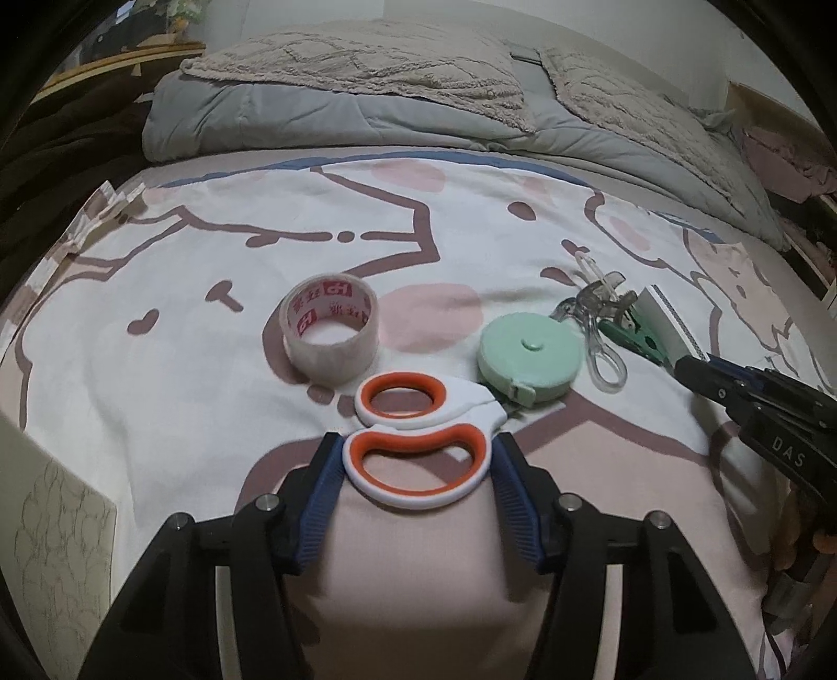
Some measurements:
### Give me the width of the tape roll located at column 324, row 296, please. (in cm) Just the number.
4.1

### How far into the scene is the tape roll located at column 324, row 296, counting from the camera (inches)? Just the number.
5.9

